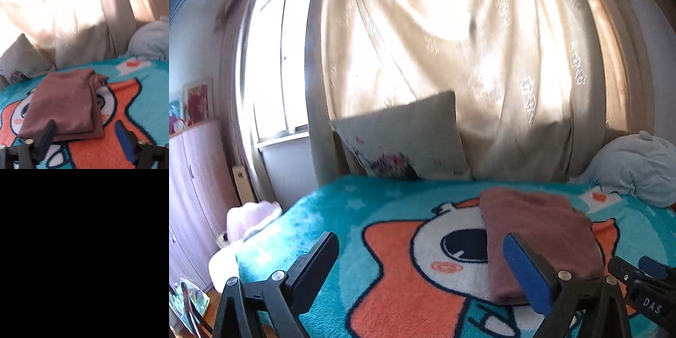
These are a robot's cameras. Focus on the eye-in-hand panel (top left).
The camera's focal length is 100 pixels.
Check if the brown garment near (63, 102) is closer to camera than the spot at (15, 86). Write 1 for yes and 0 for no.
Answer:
1
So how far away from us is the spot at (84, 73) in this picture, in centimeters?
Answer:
About 30.1 cm from the camera.
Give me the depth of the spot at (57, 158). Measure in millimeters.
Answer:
146 mm or so.
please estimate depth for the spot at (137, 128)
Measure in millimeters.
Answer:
The camera is 157 mm from the spot at (137, 128).
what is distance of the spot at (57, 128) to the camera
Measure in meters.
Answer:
About 0.179 m from the camera.
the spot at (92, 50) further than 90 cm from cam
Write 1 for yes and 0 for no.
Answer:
0
